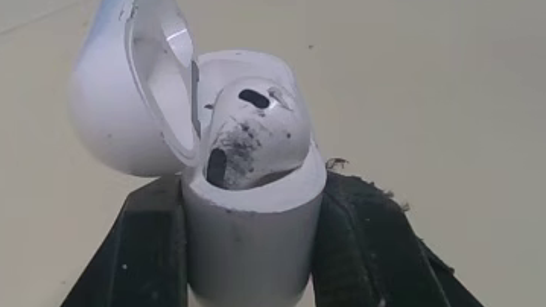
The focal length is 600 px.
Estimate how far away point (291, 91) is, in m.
0.08
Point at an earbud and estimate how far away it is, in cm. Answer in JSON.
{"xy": [257, 136], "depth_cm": 7.6}
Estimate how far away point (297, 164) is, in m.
0.08
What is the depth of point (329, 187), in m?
0.08
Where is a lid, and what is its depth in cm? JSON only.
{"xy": [136, 72], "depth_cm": 7.6}
